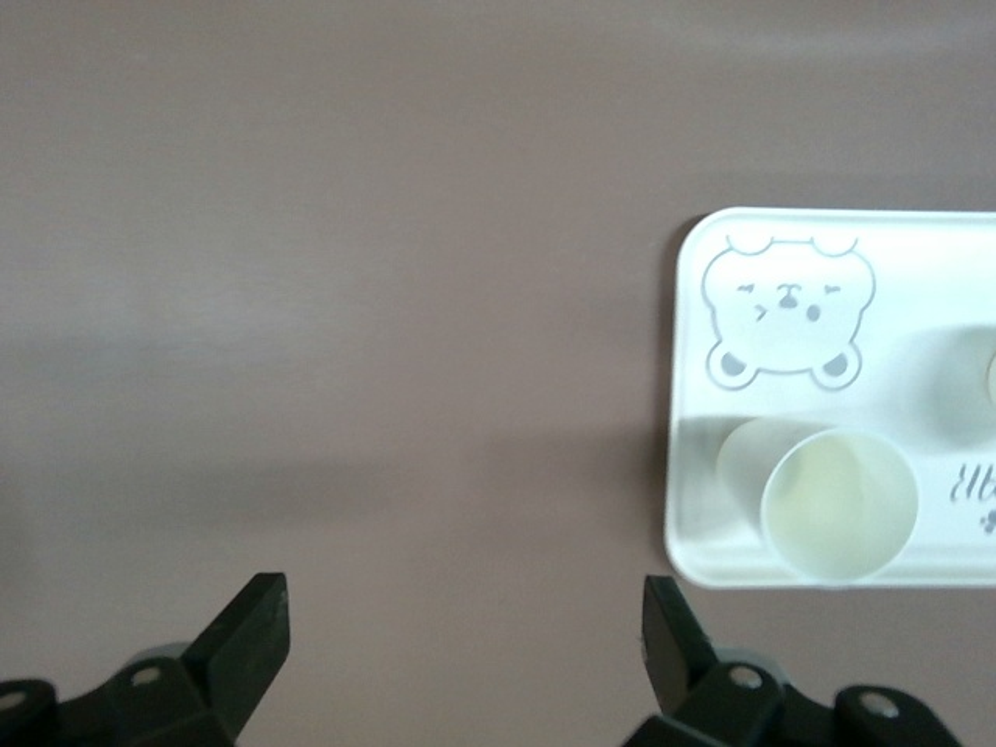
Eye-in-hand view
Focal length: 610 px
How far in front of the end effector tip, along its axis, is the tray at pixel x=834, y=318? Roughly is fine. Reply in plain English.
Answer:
Roughly 20 centimeters ahead of the tips.
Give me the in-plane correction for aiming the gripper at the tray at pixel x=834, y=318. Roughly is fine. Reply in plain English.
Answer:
21 centimeters right and 8 centimeters up should do it.
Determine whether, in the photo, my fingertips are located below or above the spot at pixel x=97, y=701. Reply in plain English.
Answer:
The fingertips appear above the spot at pixel x=97, y=701 in the photo.
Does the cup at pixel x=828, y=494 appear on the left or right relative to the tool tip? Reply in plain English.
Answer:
Right, that's it.
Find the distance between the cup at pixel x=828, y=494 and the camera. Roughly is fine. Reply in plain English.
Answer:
I'd estimate 35 centimeters.
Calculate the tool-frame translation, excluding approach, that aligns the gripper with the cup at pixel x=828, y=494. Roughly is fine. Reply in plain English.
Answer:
To center the cup at pixel x=828, y=494 on the tool axis, the gripper moves 20 centimeters right and 2 centimeters down.
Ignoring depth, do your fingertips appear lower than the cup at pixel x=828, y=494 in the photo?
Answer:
Yes.
